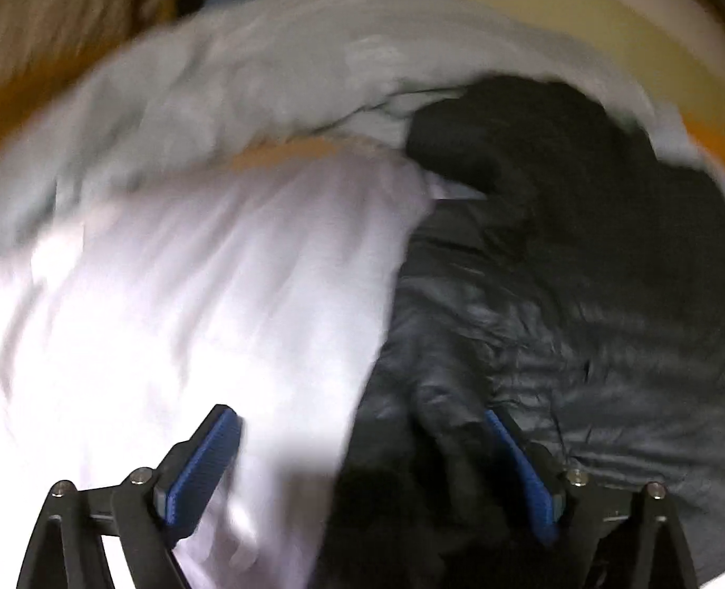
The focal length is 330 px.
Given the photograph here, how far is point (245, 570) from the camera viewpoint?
66 mm

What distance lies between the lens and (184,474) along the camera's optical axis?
67mm

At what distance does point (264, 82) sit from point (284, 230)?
28.2 cm

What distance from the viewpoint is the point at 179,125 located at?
299 millimetres

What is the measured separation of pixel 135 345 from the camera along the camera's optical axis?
0.404 feet

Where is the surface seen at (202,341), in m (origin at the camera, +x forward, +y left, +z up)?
(0.131, 0.071, -0.020)

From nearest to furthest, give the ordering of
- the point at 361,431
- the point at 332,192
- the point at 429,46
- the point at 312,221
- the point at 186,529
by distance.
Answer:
the point at 186,529 → the point at 361,431 → the point at 312,221 → the point at 332,192 → the point at 429,46

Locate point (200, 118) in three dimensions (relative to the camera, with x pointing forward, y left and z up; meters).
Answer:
(0.306, 0.188, 0.211)

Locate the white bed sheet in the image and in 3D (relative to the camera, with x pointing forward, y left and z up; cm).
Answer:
(146, 310), at (14.0, 11.1, -0.6)

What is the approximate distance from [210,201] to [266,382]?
18.0cm

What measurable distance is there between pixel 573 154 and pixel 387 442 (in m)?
0.316

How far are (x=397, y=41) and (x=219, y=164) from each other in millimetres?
300

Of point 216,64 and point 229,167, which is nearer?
point 229,167

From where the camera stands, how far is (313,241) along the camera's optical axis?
7.84 inches

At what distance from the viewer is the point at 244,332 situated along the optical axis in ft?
0.453

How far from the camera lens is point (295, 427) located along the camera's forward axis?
10.7 cm

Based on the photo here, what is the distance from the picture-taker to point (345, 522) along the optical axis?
0.273 ft

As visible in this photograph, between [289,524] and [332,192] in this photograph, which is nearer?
[289,524]
